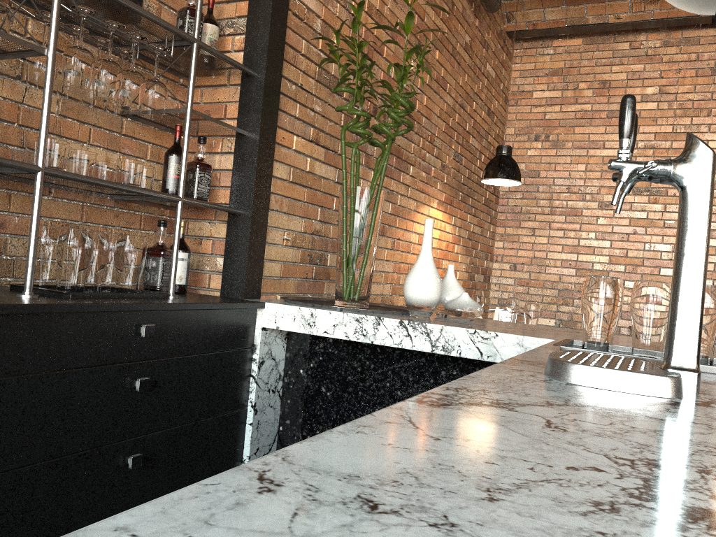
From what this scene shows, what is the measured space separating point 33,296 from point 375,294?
7.43 feet

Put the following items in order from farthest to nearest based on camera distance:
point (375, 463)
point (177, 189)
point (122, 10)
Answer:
point (177, 189)
point (122, 10)
point (375, 463)

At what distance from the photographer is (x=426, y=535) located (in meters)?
0.39

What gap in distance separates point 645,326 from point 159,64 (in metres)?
2.08

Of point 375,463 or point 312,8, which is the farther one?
point 312,8

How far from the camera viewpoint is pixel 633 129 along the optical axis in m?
1.23

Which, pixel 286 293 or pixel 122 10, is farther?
pixel 286 293

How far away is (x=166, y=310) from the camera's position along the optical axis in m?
2.03

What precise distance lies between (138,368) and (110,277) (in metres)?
0.39

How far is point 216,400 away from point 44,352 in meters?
0.78

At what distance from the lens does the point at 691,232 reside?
1111 millimetres

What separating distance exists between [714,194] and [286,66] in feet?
14.6

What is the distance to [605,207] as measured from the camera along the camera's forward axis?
585cm

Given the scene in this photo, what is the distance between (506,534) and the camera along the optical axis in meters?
0.40

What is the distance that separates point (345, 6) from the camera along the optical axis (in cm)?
311

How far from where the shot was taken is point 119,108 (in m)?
2.20

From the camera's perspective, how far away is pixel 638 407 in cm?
91

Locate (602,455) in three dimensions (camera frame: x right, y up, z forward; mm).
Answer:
(244, -187, 619)

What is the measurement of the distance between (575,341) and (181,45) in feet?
5.57

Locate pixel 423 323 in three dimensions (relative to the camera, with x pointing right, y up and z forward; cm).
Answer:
(23, -19, 219)

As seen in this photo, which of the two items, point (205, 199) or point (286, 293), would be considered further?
point (286, 293)

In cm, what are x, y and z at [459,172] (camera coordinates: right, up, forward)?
(82, 78, 505)

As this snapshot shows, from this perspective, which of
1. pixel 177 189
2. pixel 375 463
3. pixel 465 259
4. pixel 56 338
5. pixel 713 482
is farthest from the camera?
pixel 465 259
